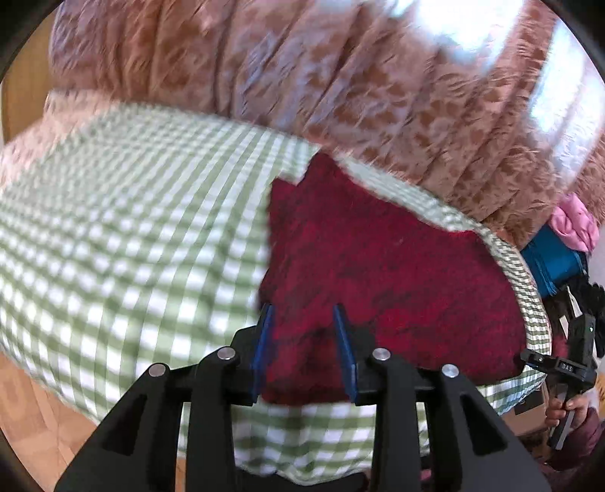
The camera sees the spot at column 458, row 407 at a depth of 4.6 centimeters.
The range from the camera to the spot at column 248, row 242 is 25.3 centimeters.
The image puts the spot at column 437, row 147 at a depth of 50.4 centimeters.
